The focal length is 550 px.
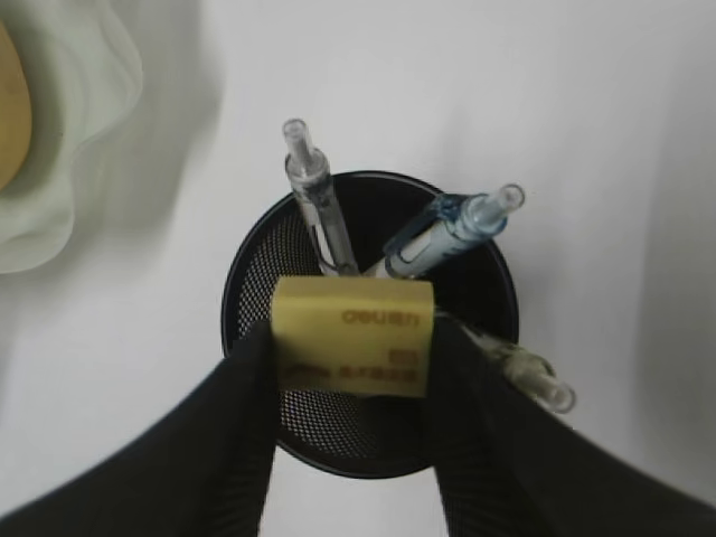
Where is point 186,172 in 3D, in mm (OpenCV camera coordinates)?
(-82, -35, 259)

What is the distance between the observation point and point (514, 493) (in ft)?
0.212

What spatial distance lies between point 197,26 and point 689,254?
0.776 ft

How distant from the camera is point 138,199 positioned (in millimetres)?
262

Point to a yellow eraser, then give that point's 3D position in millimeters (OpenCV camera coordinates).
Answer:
[352, 335], at (-1, 17, 106)

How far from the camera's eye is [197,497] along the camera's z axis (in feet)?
0.202

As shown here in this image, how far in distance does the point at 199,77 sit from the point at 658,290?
0.218 m

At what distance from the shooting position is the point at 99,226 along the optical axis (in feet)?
0.871

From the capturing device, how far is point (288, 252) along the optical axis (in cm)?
17.7

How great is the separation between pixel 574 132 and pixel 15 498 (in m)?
0.313

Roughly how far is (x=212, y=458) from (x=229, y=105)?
0.212 meters

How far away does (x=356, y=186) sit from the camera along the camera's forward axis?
17.7 centimetres

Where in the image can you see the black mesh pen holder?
(258, 303)

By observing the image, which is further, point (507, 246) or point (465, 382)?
point (507, 246)

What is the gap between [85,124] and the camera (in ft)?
0.911

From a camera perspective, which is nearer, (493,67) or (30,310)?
(493,67)

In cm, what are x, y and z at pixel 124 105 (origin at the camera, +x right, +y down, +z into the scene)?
(-11.2, -6.7, 26.2)

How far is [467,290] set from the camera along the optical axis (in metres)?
0.172

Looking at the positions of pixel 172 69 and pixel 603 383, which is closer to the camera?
pixel 603 383
